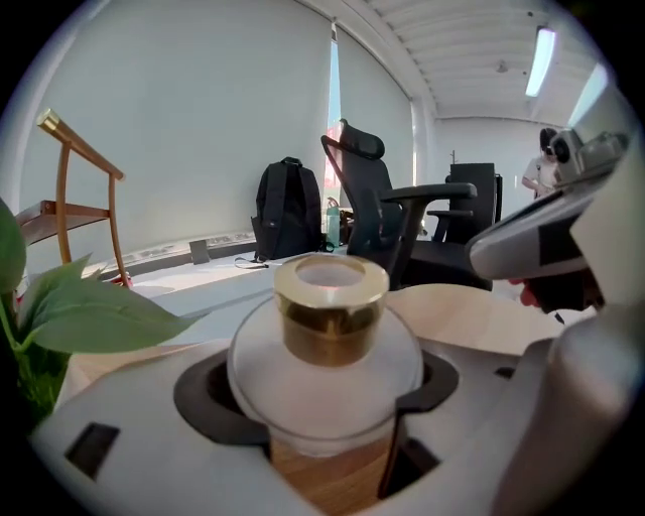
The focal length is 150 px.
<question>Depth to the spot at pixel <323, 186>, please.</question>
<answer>About 1000 mm.</answer>
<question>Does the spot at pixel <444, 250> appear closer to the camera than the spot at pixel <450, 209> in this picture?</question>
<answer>Yep.</answer>
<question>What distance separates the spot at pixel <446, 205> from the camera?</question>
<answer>About 2290 mm.</answer>
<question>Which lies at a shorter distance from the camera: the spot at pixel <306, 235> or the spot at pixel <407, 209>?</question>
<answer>The spot at pixel <407, 209>.</answer>
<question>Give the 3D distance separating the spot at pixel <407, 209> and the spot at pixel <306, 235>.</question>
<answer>About 523 mm.</answer>
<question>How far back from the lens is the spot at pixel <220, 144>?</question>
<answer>About 527 mm.</answer>
